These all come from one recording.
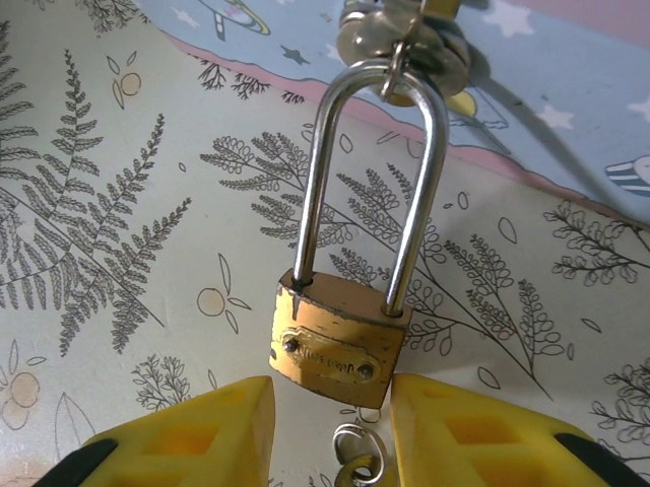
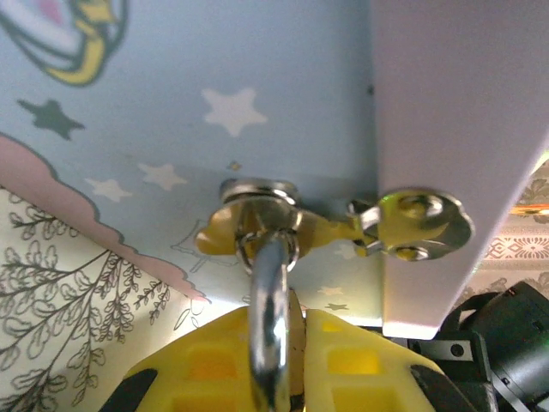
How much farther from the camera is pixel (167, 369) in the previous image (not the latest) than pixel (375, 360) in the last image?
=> 45 millimeters.
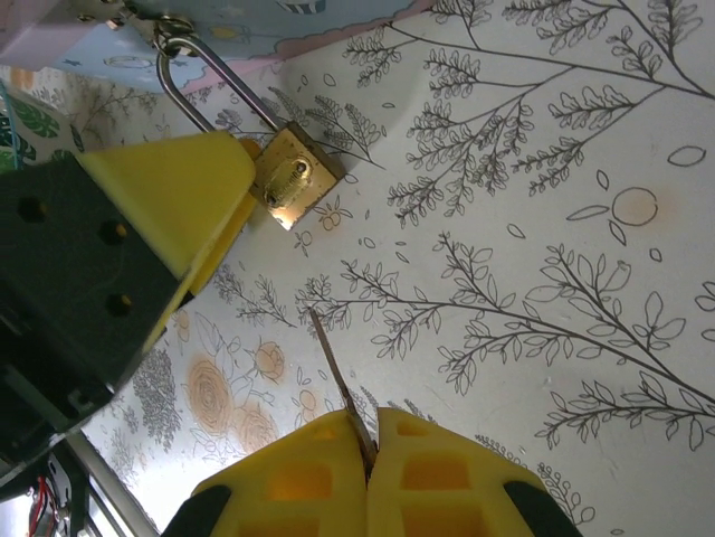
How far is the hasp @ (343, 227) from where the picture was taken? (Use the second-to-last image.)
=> 59 millimeters.
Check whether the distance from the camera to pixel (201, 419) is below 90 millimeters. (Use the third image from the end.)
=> Yes.
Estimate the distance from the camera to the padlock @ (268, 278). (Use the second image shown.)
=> 54 millimeters.
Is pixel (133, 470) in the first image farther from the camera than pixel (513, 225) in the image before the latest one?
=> No.
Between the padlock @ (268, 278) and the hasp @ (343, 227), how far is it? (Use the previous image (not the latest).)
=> 16 millimeters.
